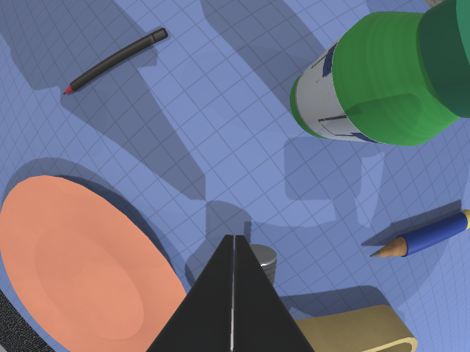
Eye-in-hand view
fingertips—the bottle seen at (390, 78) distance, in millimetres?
approx. 106 mm
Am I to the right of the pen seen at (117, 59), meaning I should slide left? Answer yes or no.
yes
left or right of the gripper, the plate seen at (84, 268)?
left
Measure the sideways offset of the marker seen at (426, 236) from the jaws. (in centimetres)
15.3 cm right
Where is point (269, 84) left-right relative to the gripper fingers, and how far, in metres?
0.022 m right
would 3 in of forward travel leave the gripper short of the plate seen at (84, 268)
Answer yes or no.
no
